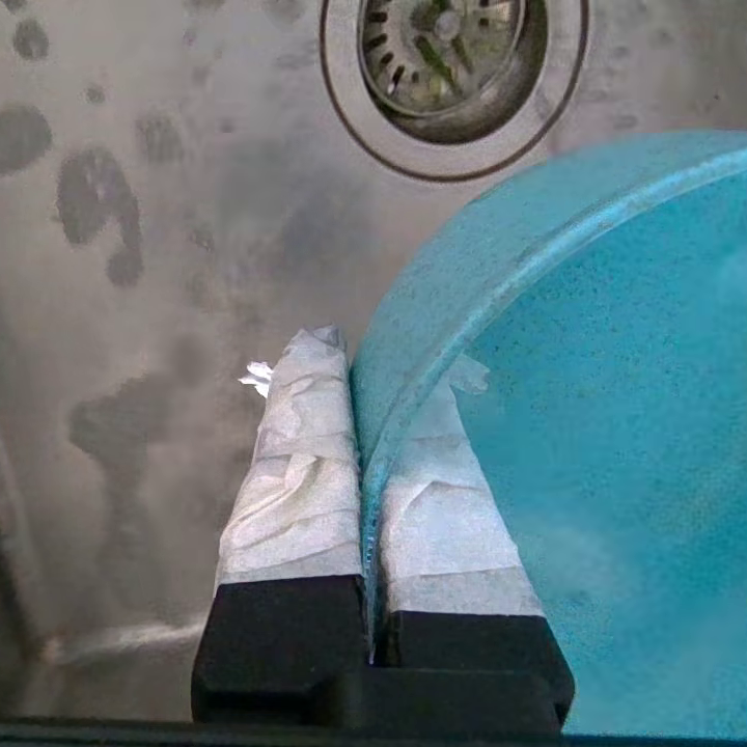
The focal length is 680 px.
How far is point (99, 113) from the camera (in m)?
0.27
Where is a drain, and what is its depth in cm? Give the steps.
Pixel: (449, 71)
Edge pixels: (329, 90), (572, 90)
Size in pixels = 572 - 329 = 243 px
True size ≈ 11.0 cm
Depth = focal length * true size / size in pixels = 680 * 11.0 / 243 = 30.8 cm
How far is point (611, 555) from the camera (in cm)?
18.9
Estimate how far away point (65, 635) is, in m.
0.34
